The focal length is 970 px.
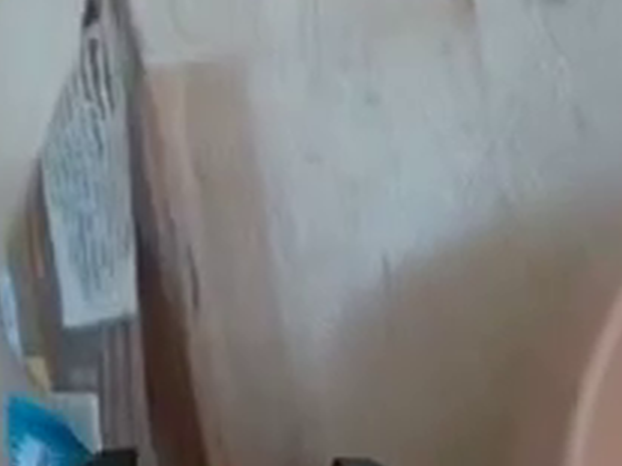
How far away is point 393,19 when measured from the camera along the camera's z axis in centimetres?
22.2

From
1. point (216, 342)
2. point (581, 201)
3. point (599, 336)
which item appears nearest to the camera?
point (599, 336)

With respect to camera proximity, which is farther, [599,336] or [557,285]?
[557,285]

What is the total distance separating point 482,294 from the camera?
0.217 m

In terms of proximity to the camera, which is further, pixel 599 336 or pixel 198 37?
pixel 198 37

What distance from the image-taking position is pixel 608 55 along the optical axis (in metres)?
0.232

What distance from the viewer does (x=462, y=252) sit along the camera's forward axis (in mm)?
218

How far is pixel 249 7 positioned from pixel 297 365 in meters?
0.078

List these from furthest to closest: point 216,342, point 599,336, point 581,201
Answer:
point 581,201 > point 216,342 > point 599,336

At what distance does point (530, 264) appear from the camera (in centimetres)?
22.1

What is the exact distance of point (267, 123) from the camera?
212 millimetres

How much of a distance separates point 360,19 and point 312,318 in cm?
6.6

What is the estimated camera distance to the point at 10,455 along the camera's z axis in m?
0.171

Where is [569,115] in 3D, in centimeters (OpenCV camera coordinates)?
(5.5, -2.5, 22.8)

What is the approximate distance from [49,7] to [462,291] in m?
0.107

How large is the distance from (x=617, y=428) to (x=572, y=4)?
94 mm

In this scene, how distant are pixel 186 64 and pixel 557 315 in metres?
0.097

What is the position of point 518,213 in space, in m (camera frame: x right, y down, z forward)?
(0.044, -0.004, 0.222)

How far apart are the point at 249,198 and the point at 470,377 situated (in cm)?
6.1

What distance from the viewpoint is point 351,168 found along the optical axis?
0.705 feet

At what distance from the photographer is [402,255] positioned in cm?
21.4

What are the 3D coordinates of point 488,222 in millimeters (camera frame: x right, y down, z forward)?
(37, -2, 220)
